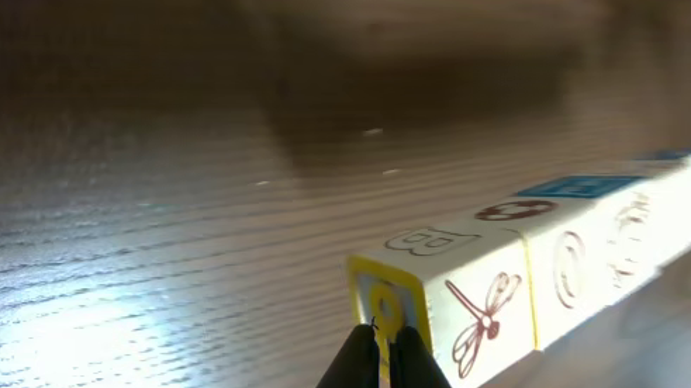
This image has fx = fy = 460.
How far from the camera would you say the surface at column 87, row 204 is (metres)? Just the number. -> 0.123
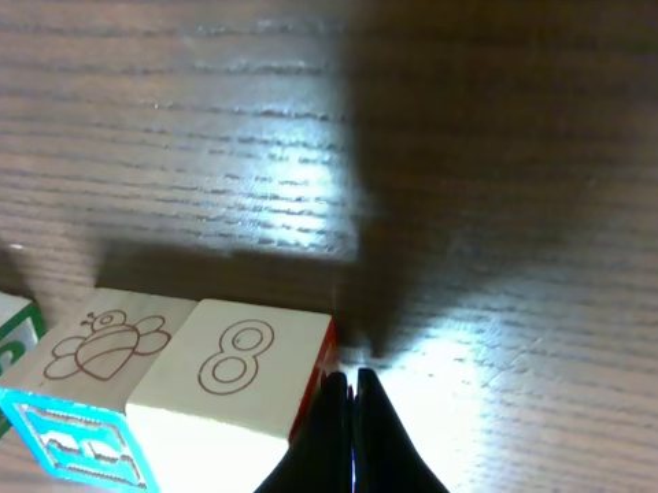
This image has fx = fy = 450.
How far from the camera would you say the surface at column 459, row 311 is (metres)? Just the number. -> 0.085
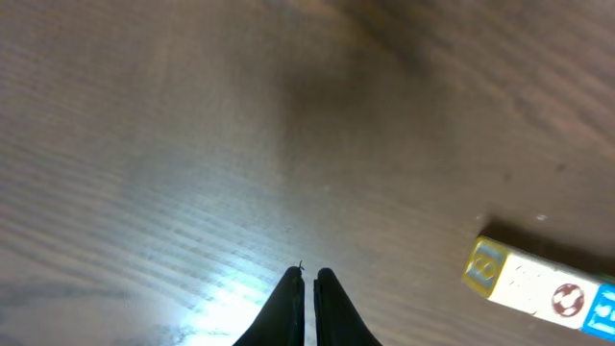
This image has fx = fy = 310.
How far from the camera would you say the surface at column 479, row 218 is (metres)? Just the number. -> 0.200
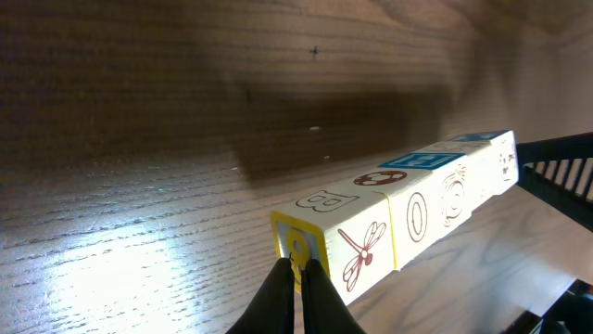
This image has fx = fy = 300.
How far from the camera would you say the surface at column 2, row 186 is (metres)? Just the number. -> 0.089
